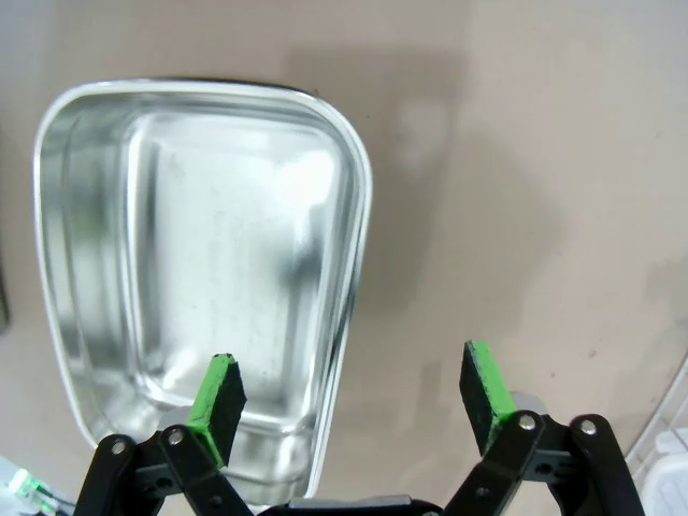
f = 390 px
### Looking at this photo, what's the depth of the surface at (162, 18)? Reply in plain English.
The surface at (162, 18) sits 140 mm from the camera.

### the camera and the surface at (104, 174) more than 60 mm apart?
Yes.

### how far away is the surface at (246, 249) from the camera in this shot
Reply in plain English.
The surface at (246, 249) is at a depth of 176 mm.

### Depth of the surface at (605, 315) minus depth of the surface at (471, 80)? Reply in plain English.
Seen from the camera, the surface at (605, 315) lies further off than the surface at (471, 80) by about 32 mm.

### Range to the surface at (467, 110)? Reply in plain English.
From where the picture was taken, the surface at (467, 110) is about 148 mm away.

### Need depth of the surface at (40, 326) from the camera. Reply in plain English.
Seen from the camera, the surface at (40, 326) lies at a depth of 208 mm.

